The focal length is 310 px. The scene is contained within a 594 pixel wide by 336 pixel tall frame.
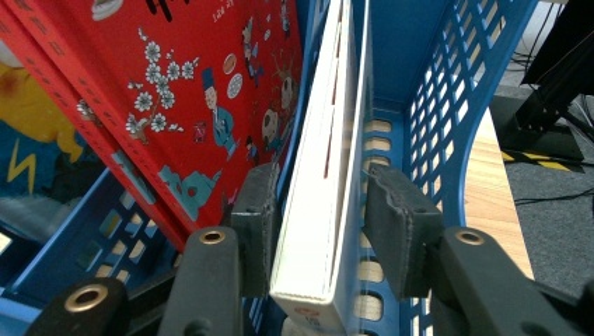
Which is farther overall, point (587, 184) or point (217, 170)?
point (587, 184)

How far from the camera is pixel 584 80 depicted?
941 mm

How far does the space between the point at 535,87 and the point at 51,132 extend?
4.761 ft

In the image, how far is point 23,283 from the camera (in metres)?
0.111

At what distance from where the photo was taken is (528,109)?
1.104 meters

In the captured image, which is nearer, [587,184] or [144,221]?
[144,221]

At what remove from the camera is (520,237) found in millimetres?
229

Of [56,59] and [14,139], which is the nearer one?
[56,59]

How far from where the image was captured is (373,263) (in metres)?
0.210

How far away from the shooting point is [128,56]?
0.313 feet

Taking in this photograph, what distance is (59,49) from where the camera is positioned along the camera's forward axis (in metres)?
0.080

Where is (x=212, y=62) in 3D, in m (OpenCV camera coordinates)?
(-0.038, -0.048, 0.138)

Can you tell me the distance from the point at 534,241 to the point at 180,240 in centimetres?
106.0

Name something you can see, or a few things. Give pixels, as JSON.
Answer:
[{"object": "white book", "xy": [329, 174]}]

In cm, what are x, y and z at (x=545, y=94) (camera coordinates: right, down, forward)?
(84.7, -24.9, 102.5)

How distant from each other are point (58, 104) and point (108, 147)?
2.2 cm

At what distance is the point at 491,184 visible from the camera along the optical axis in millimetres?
257

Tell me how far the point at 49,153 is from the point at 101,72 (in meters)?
0.106
